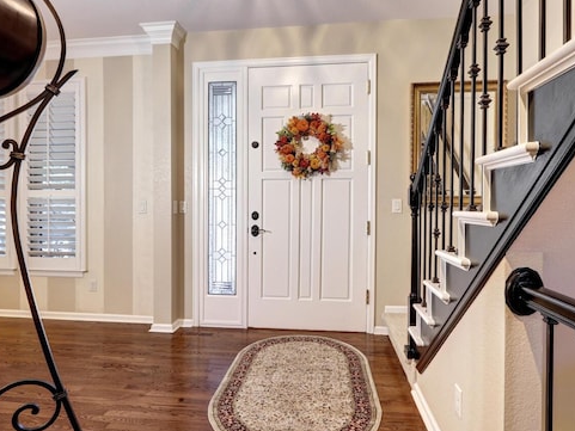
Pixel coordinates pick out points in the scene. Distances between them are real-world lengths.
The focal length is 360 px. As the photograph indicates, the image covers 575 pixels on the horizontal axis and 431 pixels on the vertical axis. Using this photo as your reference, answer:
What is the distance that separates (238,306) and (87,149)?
81.8 inches

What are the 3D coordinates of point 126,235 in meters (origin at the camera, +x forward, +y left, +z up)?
(3.51, 1.55, -0.19)

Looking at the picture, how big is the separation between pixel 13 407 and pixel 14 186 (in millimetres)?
1699

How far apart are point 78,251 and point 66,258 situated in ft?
0.47

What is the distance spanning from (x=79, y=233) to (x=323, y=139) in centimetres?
249

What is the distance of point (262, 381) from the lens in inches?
91.4

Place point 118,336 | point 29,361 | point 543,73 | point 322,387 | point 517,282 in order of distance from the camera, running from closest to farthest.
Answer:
point 543,73 < point 517,282 < point 322,387 < point 29,361 < point 118,336

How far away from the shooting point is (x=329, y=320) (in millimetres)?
3218

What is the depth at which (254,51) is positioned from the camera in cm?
322

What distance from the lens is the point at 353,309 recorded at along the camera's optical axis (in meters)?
3.19

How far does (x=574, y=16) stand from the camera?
0.81 m

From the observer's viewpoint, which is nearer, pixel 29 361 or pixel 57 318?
pixel 29 361

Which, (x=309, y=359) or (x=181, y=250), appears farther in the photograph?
(x=181, y=250)

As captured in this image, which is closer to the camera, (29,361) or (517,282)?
(517,282)

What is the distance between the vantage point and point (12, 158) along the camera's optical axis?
104 centimetres

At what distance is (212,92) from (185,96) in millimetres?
249

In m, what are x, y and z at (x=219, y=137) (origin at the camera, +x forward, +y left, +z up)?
(3.31, 0.62, 0.72)

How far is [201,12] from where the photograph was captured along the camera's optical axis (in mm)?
2934

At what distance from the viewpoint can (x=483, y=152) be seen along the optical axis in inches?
48.5

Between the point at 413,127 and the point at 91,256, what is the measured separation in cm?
322

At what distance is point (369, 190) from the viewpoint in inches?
123

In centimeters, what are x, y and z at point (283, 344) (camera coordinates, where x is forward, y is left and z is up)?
(291, 2, -103)

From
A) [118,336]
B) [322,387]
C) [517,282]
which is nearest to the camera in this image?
[517,282]
